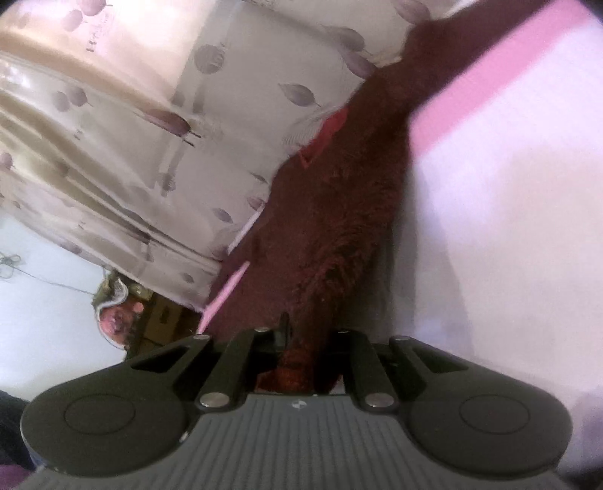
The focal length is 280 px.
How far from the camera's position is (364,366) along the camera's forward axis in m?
0.071

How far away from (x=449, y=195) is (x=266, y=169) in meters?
0.613

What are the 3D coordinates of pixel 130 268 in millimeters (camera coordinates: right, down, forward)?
(-819, 88, 1219)

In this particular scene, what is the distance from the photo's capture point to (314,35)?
1.486 ft

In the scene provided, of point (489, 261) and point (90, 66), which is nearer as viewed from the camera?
point (489, 261)

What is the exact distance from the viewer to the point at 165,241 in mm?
980

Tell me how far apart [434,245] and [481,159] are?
0.272 ft

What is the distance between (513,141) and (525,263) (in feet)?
0.337

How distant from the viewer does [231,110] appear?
626mm

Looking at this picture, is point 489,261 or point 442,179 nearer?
point 489,261

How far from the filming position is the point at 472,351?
5.18 inches

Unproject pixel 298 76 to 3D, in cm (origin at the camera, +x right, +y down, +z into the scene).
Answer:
(0.4, -38.5, 53.9)

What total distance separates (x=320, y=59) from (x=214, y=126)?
1.056 feet

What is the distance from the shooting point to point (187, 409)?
51 mm

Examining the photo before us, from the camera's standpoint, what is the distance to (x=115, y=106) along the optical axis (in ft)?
2.122

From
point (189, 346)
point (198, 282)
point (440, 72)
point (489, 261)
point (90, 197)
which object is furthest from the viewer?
point (198, 282)

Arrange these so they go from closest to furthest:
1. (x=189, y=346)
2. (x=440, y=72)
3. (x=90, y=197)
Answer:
(x=189, y=346) → (x=440, y=72) → (x=90, y=197)

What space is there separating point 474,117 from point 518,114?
0.053m

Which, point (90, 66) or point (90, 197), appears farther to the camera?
point (90, 197)

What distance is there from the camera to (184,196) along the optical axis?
0.887 meters

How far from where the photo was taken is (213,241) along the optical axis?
1.023 m

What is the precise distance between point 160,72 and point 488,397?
80.0cm

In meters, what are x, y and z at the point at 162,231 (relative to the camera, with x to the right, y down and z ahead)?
(-0.494, -0.069, 0.953)
